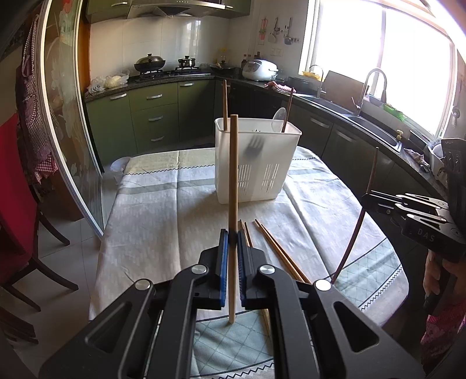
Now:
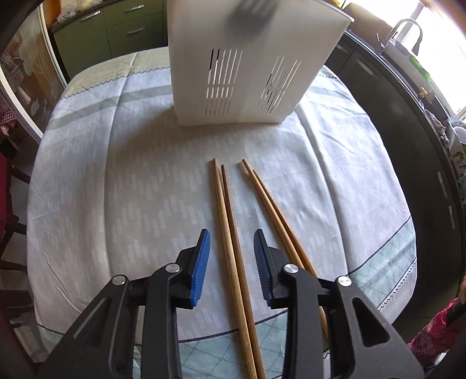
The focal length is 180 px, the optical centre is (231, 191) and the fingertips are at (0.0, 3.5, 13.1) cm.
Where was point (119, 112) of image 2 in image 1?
[180, 193]
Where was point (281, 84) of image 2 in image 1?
[271, 176]
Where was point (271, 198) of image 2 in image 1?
[272, 237]
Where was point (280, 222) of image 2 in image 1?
[279, 248]
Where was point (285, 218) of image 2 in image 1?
[281, 246]
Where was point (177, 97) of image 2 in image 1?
[219, 189]
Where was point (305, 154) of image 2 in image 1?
[291, 213]
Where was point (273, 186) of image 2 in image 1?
[273, 231]
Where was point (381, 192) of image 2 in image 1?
[351, 227]
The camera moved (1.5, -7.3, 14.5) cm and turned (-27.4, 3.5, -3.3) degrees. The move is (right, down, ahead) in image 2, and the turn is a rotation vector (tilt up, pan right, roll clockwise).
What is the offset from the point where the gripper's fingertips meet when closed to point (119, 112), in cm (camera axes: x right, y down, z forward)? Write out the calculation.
Same point in image 1: (180, 193)
Lens distortion: too large to triangulate
Estimated depth ≈ 17.7 cm
Right of the camera ≈ -14.0 cm
Down from the camera ≈ -9.8 cm
From the fingertips = (right, down, depth) - fingertips = (-14.0, -9.8, 17.7) - (0.0, 3.5, 13.1) = (-14.0, -13.3, 4.6) cm
Is that point where the fingertips would close? no
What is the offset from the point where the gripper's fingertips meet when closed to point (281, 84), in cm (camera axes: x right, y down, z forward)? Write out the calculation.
Same point in image 1: (271, 176)
Lens distortion: too large to triangulate
Estimated depth ≈ 14.2 cm
Right of the camera ≈ 4.7 cm
Down from the camera ≈ -10.0 cm
From the fingertips = (right, down, depth) - fingertips = (4.7, -10.0, 14.2) - (0.0, 3.5, 13.1) = (4.7, -13.5, 1.1) cm
Is that point where the fingertips would close? no
